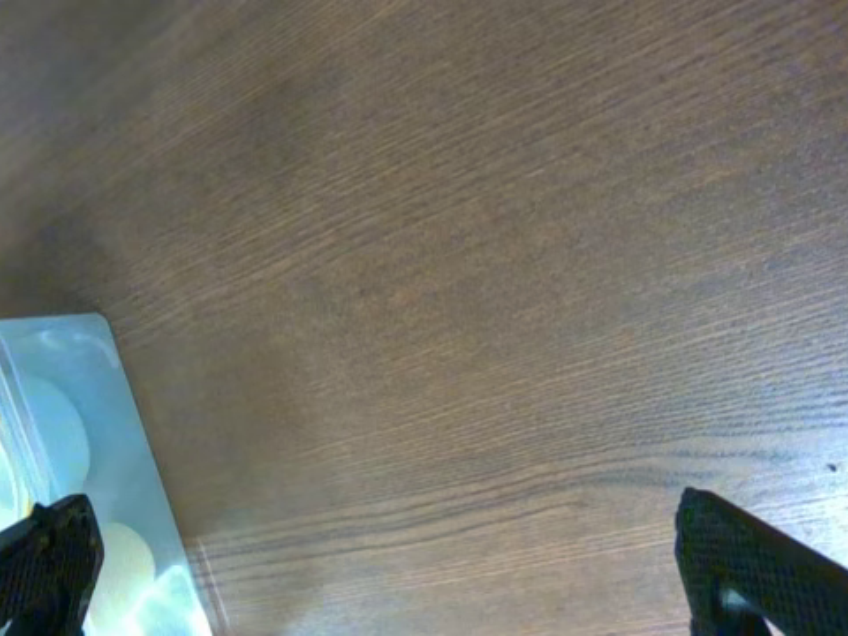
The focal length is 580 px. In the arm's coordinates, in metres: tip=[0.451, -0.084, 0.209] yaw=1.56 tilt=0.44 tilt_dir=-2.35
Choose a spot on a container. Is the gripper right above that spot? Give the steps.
Container: pixel (32, 352)
Going straight down, the gripper lands at: (509, 333)
Gap right in the image ≈ -0.257 m
Gap up in the image ≈ -0.017 m
Image right, in the arm's axes = (cos(yaw), sin(yaw)) = (cos(1.56), sin(1.56)) = (0.011, 1.000)
Image up, in the arm's axes = (-sin(yaw), cos(yaw)) = (-1.000, 0.011)
Move = gap right × image right + gap up × image up = -0.257 × (0.011, 1.000) + (-0.017) × (-1.000, 0.011) = (0.014, -0.257) m
New position = tip + move = (0.451, -0.084) + (0.014, -0.257) = (0.465, -0.341) m
Length of the move = √(0.014² + (-0.257)²) = 0.257 m
Lined up (within 0.02 m)? 0.257 ≥ 0.02, so no
